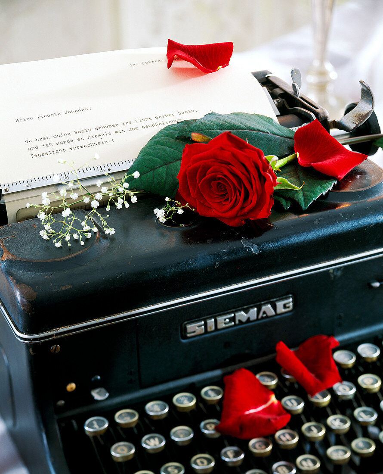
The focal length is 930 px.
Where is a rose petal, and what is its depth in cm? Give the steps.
Location: (249, 407)
Opposite edges: (225, 377), (271, 434)
Apparent size = √((271 - 225)² + (434 - 377)²) = 73 px
Physical size ≈ 4.8 cm
Depth = focal length · physical size / apparent size = 930 · 4.8 / 73 = 61.2 cm
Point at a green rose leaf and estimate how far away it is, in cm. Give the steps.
Location: (211, 126)
Opposite edges: (124, 178), (289, 129)
Apparent size = √((289 - 124)² + (178 - 129)²) = 172 px
Physical size ≈ 11.6 cm
Depth = focal length · physical size / apparent size = 930 · 11.6 / 172 = 62.7 cm
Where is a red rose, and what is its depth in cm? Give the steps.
Location: (226, 180)
Opposite edges: (181, 159), (273, 201)
Apparent size = √((273 - 181)² + (201 - 159)²) = 101 px
Physical size ≈ 6.2 cm
Depth = focal length · physical size / apparent size = 930 · 6.2 / 101 = 57.1 cm
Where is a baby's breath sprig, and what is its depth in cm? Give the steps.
Location: (76, 199)
Opposite edges: (39, 232), (139, 175)
Apparent size = √((139 - 39)² + (232 - 175)²) = 115 px
Physical size ≈ 7.5 cm
Depth = focal length · physical size / apparent size = 930 · 7.5 / 115 = 60.7 cm
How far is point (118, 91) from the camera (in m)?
0.703
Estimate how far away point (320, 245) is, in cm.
61.3
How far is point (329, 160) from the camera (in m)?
0.627
